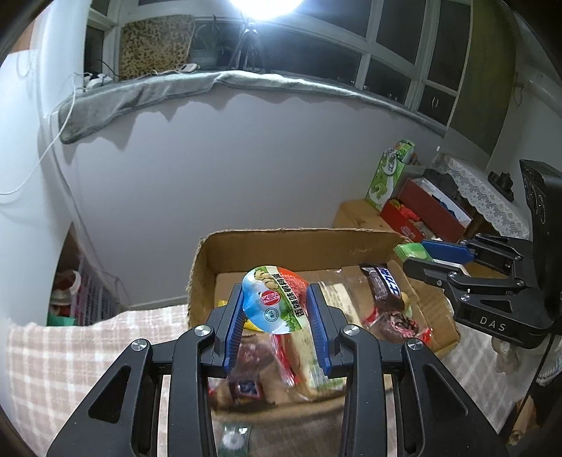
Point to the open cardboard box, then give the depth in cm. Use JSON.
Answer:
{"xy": [267, 243], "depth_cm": 23.0}

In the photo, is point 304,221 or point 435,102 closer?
point 304,221

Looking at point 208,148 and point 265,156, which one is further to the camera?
point 265,156

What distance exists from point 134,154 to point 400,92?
2.05 metres

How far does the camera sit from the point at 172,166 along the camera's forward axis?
1.594 ft

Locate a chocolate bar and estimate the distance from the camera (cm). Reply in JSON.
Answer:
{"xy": [383, 288], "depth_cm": 22.2}

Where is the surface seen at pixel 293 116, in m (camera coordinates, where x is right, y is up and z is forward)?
(0.047, 0.319, 0.524)

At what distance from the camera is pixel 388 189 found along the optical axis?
781 mm

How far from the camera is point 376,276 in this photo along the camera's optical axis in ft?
0.79

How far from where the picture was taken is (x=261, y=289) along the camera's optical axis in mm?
109

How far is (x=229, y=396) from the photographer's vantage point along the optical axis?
134 mm

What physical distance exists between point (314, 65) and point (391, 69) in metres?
0.76

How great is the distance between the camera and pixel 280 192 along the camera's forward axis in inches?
27.09

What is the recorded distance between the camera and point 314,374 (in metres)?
0.15

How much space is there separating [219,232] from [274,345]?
118 millimetres

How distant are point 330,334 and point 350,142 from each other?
71.1cm

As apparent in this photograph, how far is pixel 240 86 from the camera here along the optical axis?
1.368 ft

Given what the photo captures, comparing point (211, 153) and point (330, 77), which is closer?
point (211, 153)

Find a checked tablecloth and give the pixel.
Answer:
(70, 352)

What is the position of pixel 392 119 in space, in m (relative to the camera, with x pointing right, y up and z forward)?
(0.436, 0.428, 0.644)
